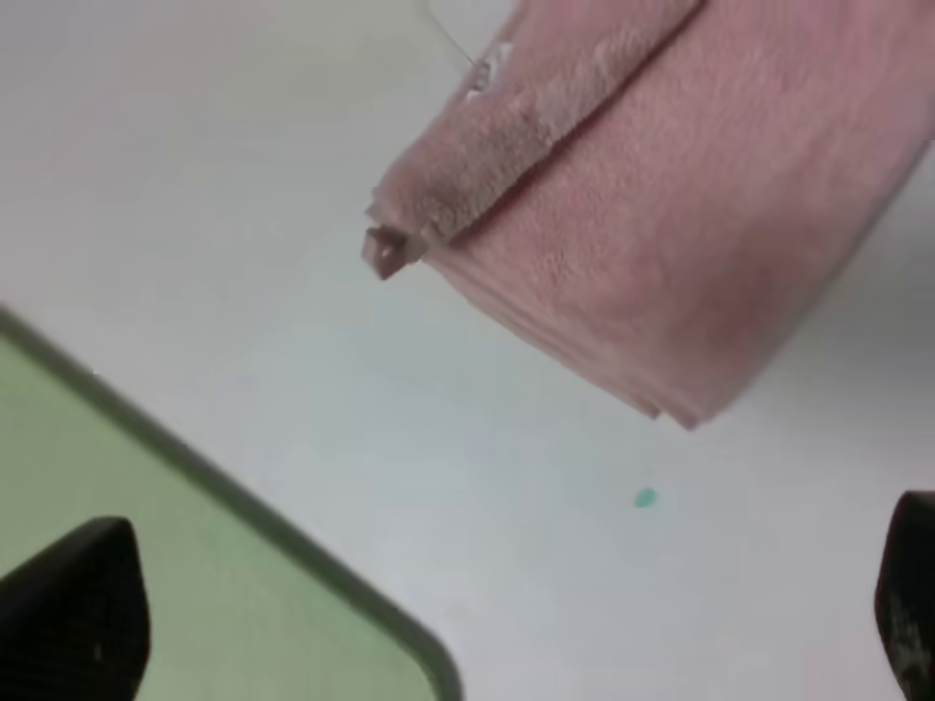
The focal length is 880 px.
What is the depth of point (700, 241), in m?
0.311
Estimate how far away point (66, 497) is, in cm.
37.2
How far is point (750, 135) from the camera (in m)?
0.305
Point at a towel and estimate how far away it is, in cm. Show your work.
Location: (645, 183)
Edges: (504, 27), (836, 269)
Span in the image = √((836 - 504)² + (269 - 27)²) = 411 px
True span ≈ 15.0 cm
Depth = focal length · true span / span in the image = 880 · 15.0 / 411 = 32.1 cm
